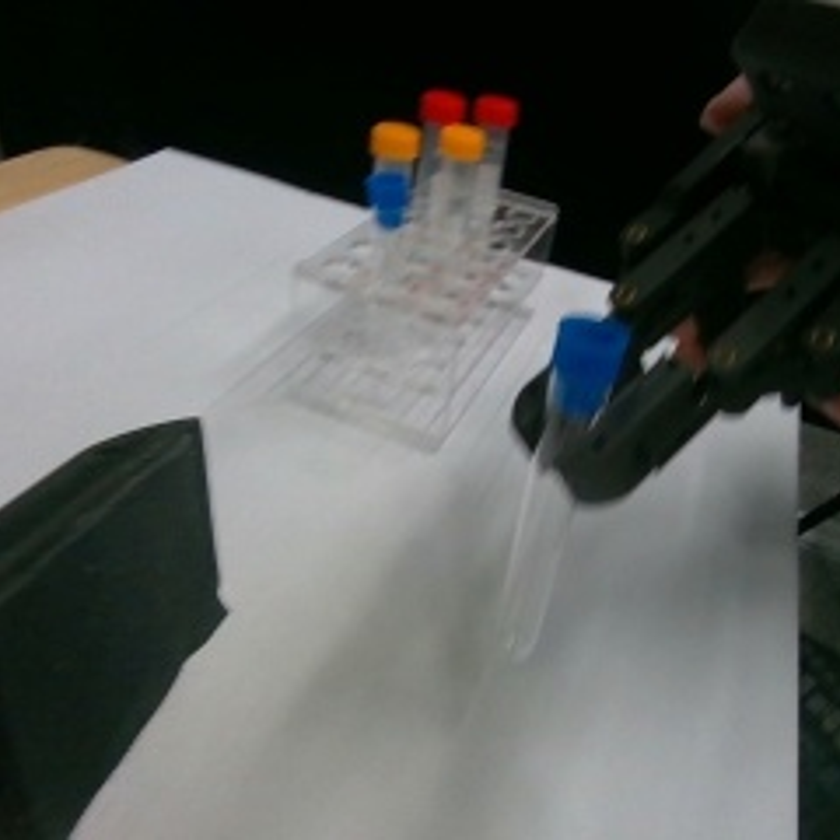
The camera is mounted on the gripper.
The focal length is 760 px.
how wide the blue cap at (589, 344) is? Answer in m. about 0.015 m
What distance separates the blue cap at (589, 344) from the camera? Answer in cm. about 17.9 cm
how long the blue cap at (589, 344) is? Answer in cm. about 2.3 cm
